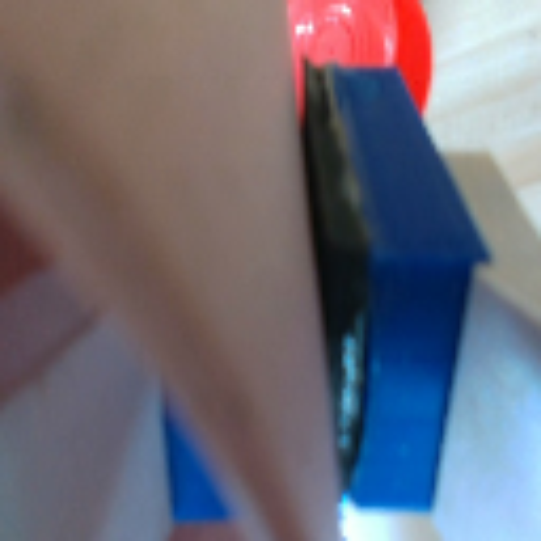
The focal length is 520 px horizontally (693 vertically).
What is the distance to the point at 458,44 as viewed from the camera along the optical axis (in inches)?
14.17

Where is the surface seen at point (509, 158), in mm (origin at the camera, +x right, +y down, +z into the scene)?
(184, -64, 408)

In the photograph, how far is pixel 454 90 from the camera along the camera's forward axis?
1.236 ft

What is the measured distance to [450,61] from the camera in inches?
14.39

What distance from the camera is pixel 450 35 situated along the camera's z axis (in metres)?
0.357

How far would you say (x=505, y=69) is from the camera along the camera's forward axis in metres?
0.372

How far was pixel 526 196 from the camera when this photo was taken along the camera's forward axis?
42.7 centimetres

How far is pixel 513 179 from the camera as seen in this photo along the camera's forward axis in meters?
0.419

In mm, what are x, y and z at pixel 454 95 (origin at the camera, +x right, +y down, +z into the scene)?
(132, -94, 379)

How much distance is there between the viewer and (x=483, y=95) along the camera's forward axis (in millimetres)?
380

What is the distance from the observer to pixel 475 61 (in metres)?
0.367

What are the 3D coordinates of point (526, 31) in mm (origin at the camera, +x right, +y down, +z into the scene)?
(174, -121, 359)
